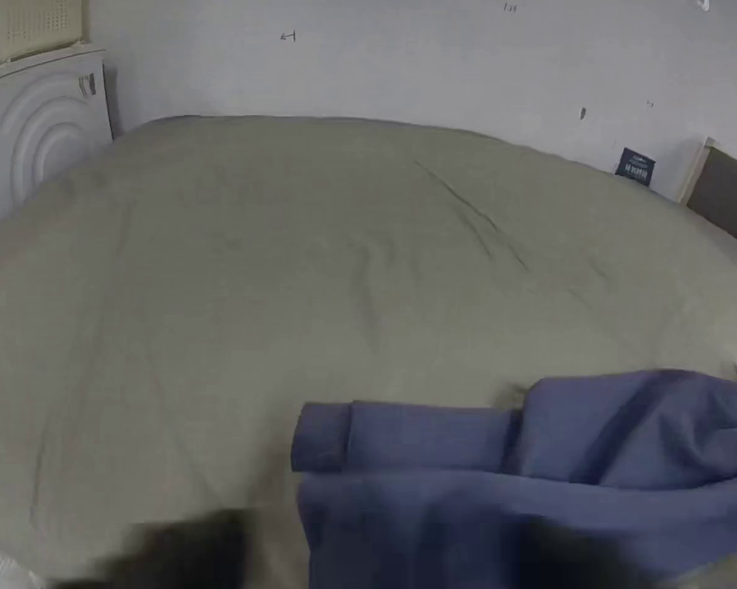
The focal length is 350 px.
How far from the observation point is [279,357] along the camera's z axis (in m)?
0.22

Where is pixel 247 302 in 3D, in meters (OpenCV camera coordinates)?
(-0.091, 0.004, 0.257)

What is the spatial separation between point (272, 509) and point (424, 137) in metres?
0.87

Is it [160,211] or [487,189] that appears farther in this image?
[487,189]

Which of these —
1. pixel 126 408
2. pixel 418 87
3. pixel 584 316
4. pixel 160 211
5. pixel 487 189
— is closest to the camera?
pixel 126 408

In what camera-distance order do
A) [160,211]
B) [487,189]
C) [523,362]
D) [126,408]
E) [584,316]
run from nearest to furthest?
1. [126,408]
2. [523,362]
3. [584,316]
4. [160,211]
5. [487,189]

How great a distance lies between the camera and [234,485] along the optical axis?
14.9cm

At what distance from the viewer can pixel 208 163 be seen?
532 millimetres

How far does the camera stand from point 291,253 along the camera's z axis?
1.032 feet

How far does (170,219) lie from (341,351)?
0.28 m

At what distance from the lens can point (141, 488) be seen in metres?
0.14

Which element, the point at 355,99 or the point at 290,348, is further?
the point at 355,99

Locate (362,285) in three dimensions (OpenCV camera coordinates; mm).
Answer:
(-5, -7, 283)

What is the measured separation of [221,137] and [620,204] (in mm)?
917

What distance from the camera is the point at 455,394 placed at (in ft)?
0.67

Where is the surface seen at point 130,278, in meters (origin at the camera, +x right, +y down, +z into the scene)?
(-0.217, -0.025, 0.277)

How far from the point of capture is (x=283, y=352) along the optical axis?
0.724ft

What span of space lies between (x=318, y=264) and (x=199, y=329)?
0.379 ft

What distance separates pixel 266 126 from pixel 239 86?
1.101 feet

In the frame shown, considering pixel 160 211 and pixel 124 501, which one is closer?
pixel 124 501

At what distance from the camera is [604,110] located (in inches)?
38.30

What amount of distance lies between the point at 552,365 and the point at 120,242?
436 millimetres

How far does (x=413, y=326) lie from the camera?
9.84 inches
